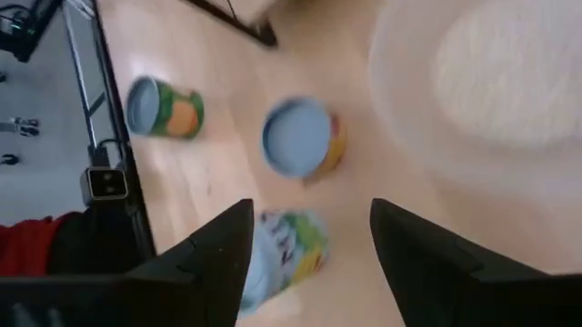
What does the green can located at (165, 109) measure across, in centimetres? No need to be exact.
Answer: roughly 5cm
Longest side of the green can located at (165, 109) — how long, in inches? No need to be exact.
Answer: Probably 3in.
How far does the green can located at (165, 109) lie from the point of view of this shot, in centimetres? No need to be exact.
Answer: 29cm, roughly.
